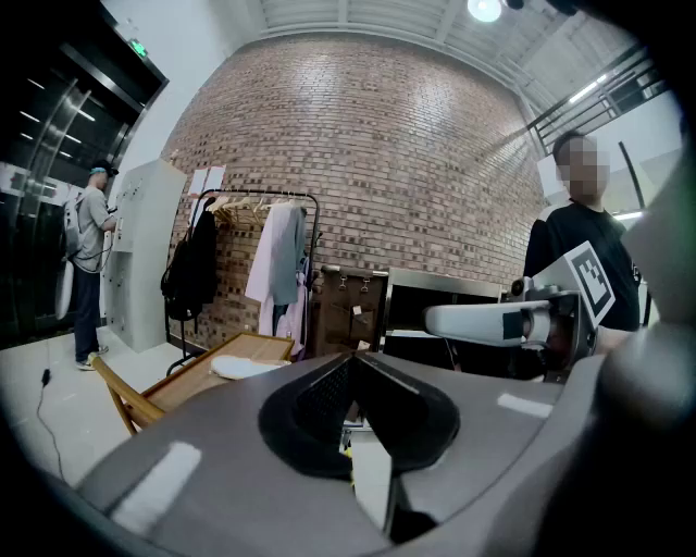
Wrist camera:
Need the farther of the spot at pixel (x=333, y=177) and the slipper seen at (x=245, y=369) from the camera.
the spot at pixel (x=333, y=177)
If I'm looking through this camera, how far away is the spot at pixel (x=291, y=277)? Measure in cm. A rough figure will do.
81 cm
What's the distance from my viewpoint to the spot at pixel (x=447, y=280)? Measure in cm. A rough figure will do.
78 cm
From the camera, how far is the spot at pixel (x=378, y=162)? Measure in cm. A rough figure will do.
128 cm
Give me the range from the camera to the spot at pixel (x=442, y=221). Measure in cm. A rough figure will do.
131 cm
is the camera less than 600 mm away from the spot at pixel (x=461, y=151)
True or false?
false
